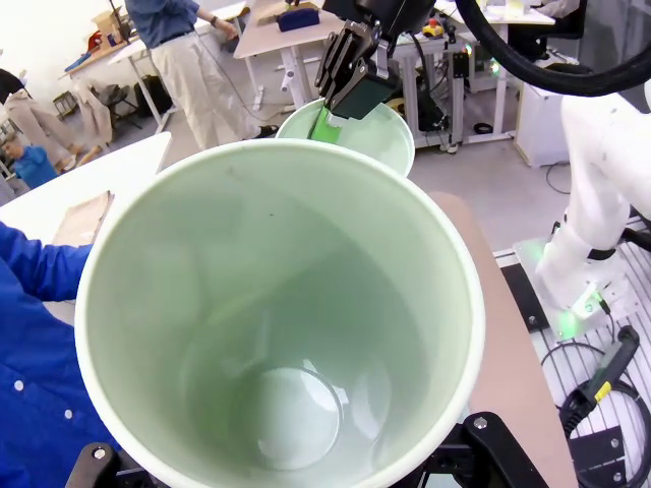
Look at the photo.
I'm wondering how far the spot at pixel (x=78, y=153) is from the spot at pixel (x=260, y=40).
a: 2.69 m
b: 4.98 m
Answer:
a
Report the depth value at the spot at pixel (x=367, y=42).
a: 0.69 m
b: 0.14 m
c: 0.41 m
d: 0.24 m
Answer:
d
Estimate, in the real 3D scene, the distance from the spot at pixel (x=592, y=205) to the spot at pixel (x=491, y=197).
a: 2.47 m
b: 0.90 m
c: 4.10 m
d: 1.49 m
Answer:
d
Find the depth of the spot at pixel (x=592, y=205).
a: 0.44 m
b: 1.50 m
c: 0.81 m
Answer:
a
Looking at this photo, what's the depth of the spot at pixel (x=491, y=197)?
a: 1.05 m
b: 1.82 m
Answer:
b
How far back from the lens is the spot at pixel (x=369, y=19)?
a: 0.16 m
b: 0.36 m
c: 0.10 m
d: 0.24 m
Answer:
d
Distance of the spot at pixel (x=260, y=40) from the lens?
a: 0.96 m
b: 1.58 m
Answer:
b
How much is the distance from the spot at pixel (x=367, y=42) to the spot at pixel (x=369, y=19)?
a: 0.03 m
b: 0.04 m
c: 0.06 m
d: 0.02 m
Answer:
d
